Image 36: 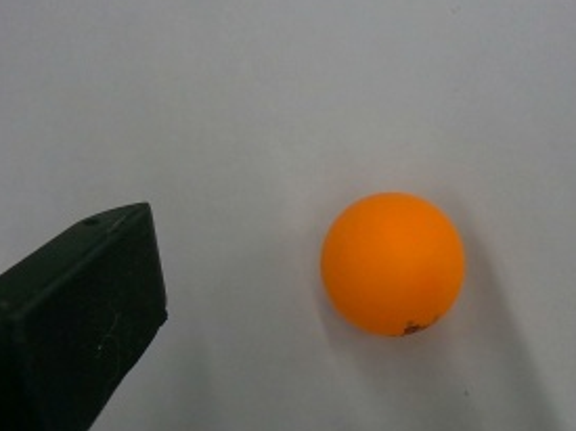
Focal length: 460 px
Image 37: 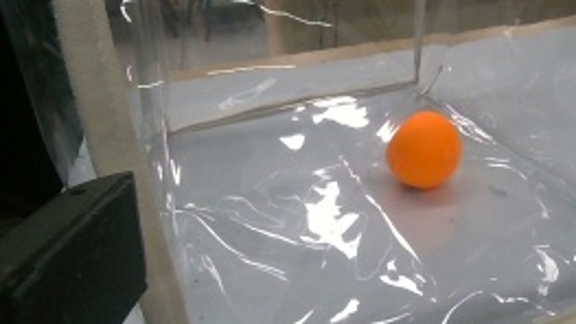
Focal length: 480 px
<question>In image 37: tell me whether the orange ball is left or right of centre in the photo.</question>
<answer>right</answer>
